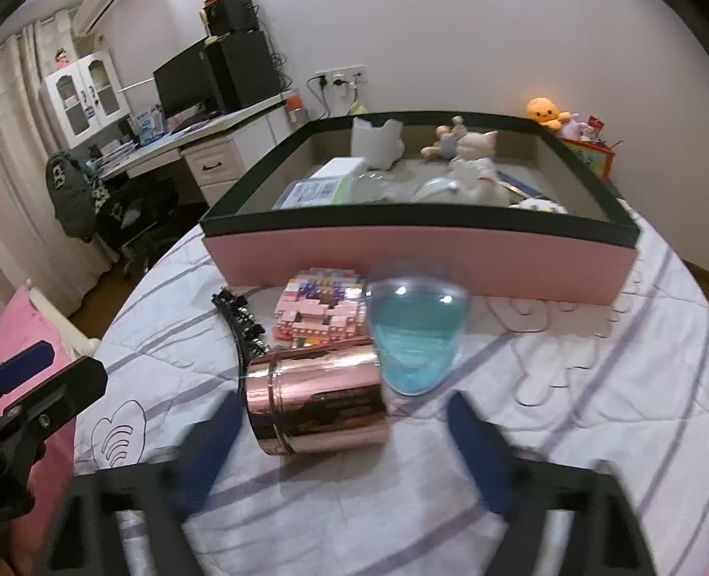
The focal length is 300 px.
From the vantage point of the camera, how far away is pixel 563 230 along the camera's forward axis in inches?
4.92

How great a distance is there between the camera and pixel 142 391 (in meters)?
0.15

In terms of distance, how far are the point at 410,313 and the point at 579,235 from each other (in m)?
0.10

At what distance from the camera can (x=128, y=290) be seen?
155.3cm

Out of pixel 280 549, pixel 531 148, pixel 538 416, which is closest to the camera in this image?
pixel 280 549

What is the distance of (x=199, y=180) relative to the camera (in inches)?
44.52

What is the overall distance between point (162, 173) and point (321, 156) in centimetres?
204.2

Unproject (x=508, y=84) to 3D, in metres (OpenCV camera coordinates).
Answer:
(0.637, -0.856, 0.909)

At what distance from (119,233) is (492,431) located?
1.94m

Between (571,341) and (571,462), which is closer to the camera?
(571,462)

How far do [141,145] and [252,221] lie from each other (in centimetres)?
234.9

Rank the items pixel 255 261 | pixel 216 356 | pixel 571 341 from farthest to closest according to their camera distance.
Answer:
pixel 255 261, pixel 216 356, pixel 571 341

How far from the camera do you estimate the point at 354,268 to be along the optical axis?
0.18 metres

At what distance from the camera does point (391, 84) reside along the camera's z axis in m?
1.10

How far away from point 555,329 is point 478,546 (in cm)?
12.0

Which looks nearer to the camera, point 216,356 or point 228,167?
point 216,356

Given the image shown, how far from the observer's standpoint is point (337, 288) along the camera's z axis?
0.534 feet

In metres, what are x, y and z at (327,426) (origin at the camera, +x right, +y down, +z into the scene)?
(-0.009, 0.049, 0.098)

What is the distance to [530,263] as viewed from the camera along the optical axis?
0.470 ft

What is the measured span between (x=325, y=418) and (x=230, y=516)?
72mm

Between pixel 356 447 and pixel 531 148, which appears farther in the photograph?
pixel 531 148

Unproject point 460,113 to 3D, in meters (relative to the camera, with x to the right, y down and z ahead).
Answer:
(0.122, -0.201, 0.286)

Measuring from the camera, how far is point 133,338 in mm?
190
